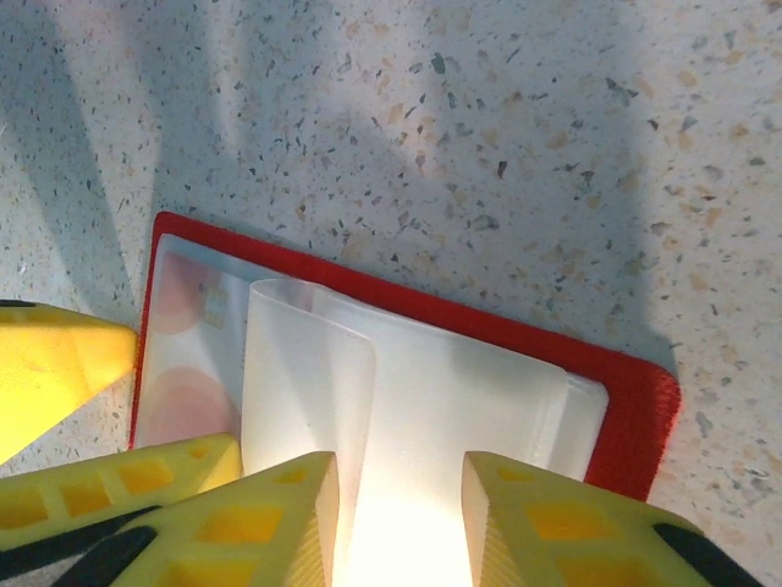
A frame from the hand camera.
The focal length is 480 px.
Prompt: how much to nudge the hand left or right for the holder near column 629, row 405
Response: Lining my fingers up with the holder near column 629, row 405 takes a sideways move of 0.044 metres to the right.

